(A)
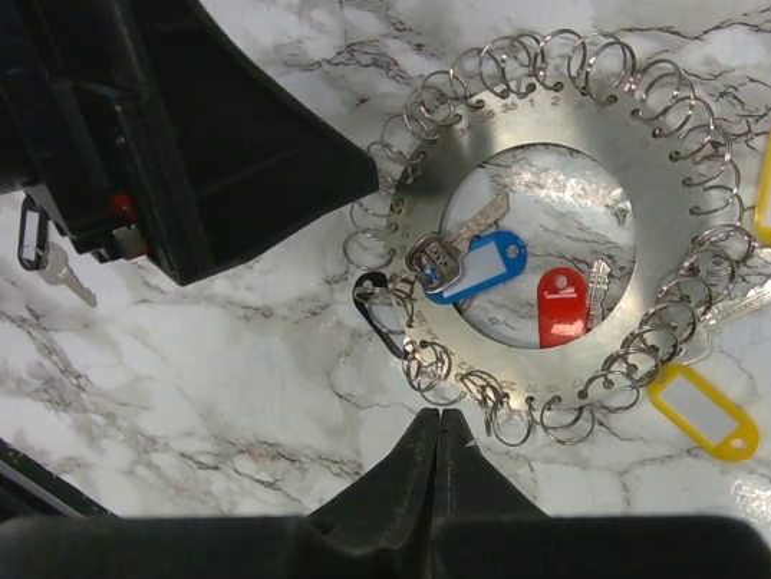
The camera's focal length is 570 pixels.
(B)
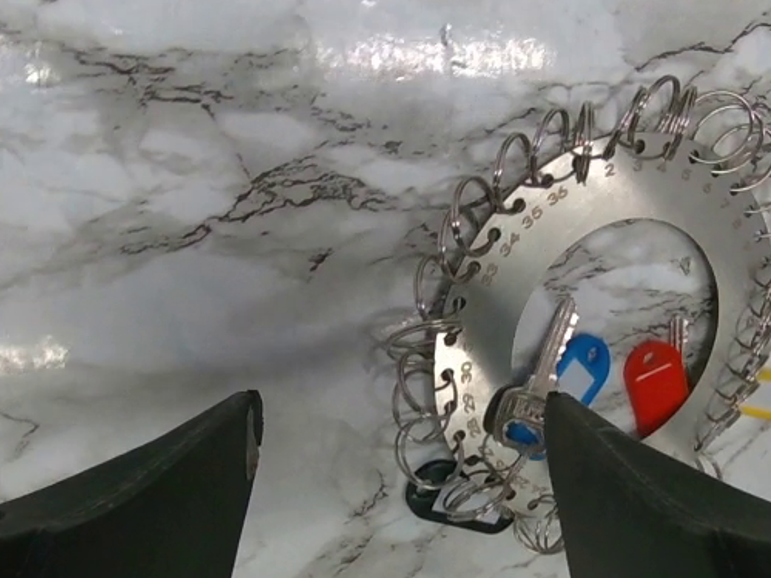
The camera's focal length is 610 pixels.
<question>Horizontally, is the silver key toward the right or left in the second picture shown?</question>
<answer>Right</answer>
